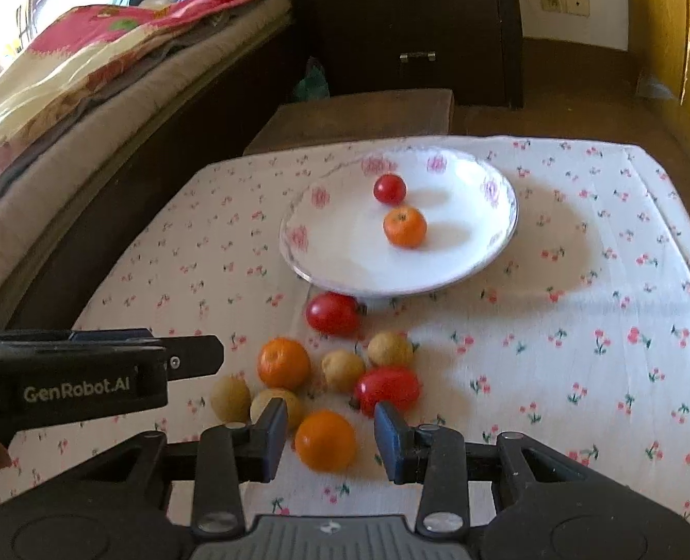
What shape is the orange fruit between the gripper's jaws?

Round, like a ball.

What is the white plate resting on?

The table with the cloth.

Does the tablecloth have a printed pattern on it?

Yes, it does.

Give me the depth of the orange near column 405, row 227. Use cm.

Somewhere near 27.9 centimetres.

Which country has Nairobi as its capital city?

Nairobi is the capital of Kenya.

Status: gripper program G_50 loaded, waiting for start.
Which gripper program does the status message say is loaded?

The loaded gripper program is G_50.

